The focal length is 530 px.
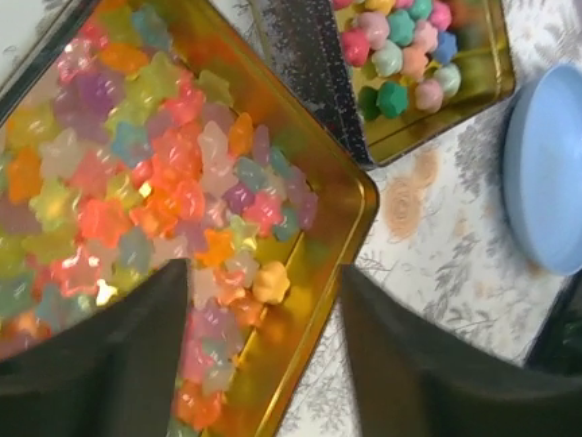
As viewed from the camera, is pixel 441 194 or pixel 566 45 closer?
pixel 441 194

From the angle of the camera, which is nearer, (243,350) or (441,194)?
(243,350)

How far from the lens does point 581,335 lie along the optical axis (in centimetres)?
54.7

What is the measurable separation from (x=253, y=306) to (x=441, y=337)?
0.198 meters

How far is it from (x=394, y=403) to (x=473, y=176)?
1.284 feet

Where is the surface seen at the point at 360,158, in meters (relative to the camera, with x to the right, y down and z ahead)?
(0.036, -0.031, 0.278)

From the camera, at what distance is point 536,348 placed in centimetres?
53.6

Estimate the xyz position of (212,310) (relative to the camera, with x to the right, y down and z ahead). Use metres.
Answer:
(-0.040, 0.046, 0.264)

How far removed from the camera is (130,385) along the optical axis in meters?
0.086

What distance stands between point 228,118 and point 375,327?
0.184 meters

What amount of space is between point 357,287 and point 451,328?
1.110 ft

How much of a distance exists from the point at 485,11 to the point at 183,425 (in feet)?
1.084

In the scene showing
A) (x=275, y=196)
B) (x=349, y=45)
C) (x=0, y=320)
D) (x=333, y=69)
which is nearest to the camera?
(x=0, y=320)

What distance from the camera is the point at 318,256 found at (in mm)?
290

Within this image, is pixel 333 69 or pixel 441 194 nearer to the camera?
pixel 333 69

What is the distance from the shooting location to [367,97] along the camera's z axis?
34.5 centimetres

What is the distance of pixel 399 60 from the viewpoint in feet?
1.131

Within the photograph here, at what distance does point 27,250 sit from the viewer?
20.2 centimetres

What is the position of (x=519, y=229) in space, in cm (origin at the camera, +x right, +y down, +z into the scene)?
(19.7, 1.0, 46.5)

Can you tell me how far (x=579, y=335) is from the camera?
0.548m

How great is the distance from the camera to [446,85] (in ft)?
1.263

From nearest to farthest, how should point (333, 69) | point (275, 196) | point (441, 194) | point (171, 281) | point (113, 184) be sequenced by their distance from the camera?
point (171, 281)
point (113, 184)
point (333, 69)
point (275, 196)
point (441, 194)

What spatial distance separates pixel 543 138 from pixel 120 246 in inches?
17.34
